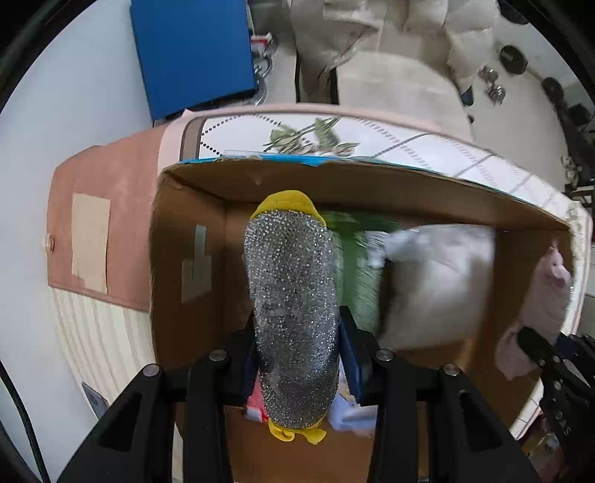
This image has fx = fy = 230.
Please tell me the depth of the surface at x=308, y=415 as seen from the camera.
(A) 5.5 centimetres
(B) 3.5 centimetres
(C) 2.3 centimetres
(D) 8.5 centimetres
(D)
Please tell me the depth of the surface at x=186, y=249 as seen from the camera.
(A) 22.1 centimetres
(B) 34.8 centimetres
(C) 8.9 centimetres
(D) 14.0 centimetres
(D)
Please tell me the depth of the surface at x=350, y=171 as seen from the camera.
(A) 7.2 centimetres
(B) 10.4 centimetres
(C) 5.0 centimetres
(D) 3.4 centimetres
(B)
